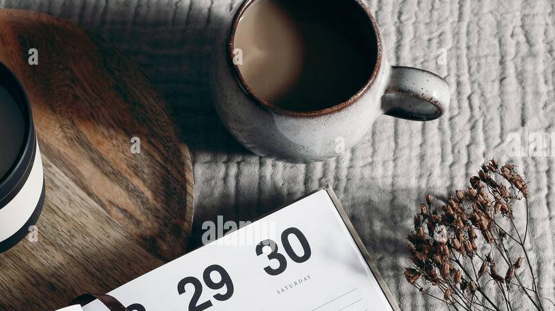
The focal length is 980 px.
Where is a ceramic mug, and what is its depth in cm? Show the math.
Position in the image: (337, 115)
Endpoints: (213, 85), (447, 85)
Size in pixels = 447 - 213 = 234 px
Real size ~ 11.5 cm
Depth = focal length * real size / size in pixels = 980 * 11.5 / 234 = 48.2 cm
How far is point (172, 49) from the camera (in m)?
0.56
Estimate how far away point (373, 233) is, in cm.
54.4
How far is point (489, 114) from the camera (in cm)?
56.2
